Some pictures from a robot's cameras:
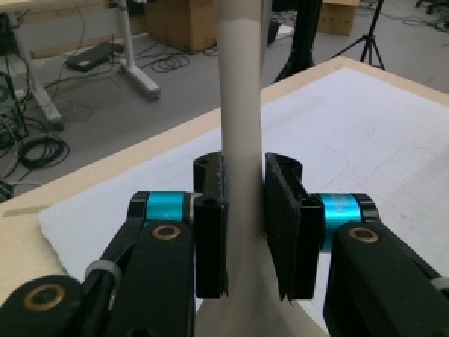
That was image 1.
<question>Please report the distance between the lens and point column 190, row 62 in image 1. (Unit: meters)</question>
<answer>2.32 m</answer>
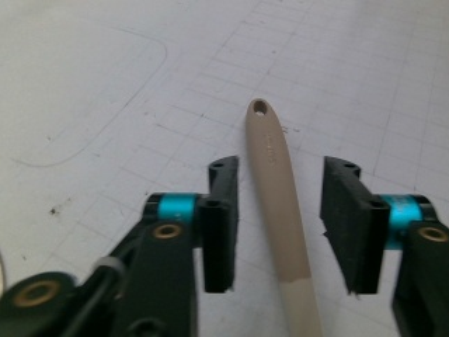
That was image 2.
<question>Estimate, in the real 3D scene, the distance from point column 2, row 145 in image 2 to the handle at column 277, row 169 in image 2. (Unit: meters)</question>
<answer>0.18 m</answer>
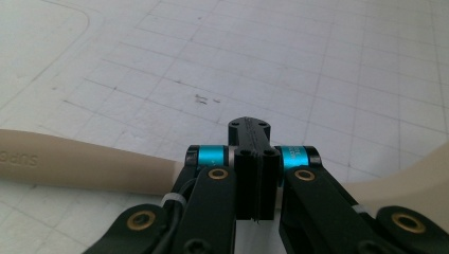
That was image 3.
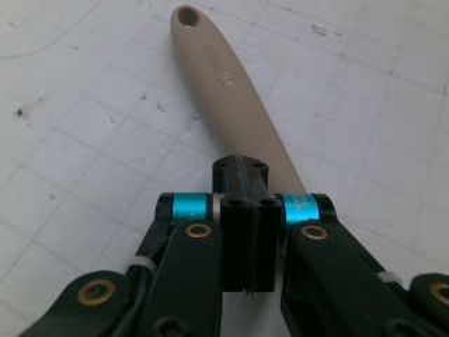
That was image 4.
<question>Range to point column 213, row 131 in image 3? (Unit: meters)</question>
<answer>0.13 m</answer>
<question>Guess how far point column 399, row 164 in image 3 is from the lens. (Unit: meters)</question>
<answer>0.11 m</answer>
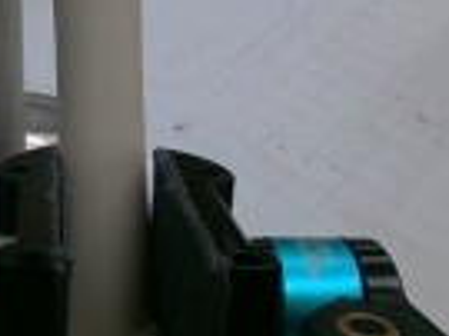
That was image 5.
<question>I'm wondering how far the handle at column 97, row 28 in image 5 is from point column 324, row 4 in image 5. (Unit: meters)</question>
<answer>0.45 m</answer>
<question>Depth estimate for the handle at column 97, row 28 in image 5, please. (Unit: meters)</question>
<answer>0.10 m</answer>
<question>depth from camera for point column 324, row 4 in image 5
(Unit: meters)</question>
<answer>0.54 m</answer>
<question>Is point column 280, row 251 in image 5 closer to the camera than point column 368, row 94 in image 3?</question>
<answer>Yep</answer>
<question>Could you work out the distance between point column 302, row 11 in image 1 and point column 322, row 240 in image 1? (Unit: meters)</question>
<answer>1.72 m</answer>
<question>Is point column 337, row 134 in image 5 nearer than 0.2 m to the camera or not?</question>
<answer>Nope</answer>
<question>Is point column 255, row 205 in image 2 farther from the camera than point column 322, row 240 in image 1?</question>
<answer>Yep</answer>
